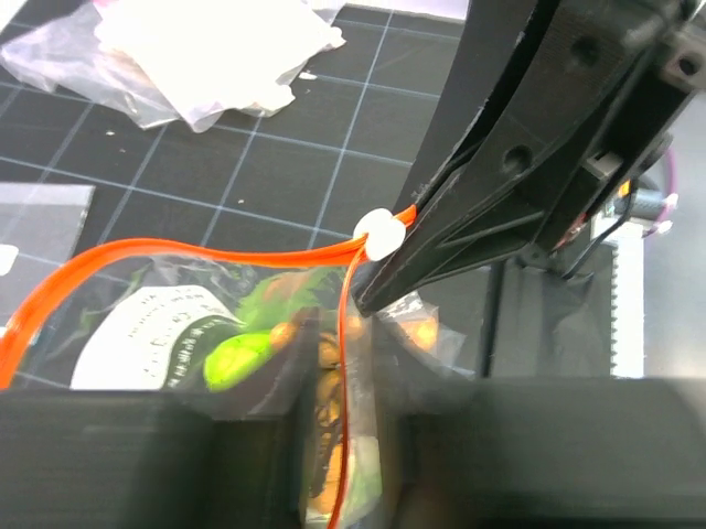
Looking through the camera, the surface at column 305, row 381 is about 3.3 inches away.
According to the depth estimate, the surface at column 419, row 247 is 6.0 inches from the camera.
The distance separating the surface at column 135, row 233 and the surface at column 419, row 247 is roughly 15.6 inches.
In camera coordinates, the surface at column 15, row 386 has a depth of 15.4 inches.
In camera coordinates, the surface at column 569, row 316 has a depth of 15.7 inches.
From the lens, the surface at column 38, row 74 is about 19.5 inches away.
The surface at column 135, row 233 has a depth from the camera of 17.8 inches.
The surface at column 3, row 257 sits 17.6 inches from the camera.
